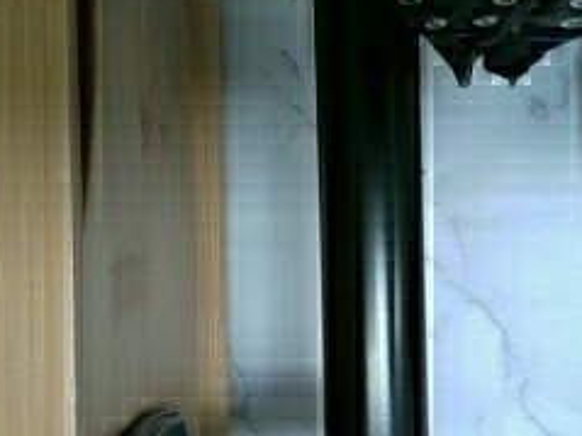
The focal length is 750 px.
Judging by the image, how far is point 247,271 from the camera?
0.225 m

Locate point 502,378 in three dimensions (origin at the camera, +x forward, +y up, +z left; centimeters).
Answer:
(21.8, -4.7, -6.2)

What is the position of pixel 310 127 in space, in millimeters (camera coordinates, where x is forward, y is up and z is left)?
(224, 27, -6)

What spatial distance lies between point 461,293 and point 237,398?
0.073m

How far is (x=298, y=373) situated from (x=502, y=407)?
0.200 feet

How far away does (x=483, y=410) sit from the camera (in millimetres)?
218

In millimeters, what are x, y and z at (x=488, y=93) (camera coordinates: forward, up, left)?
(219, 37, -58)

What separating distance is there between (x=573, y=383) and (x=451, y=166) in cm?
7.3

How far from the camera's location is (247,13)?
0.226 metres

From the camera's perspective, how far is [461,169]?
0.719ft

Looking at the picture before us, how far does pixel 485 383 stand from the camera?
218mm

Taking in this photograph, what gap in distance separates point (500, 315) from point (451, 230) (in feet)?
0.095

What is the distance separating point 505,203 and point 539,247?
16mm

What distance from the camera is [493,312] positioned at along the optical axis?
0.218 metres

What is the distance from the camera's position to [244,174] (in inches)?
8.86

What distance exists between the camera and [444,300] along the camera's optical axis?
0.718ft

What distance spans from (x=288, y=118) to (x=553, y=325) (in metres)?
0.099

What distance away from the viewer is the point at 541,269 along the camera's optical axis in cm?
21.7
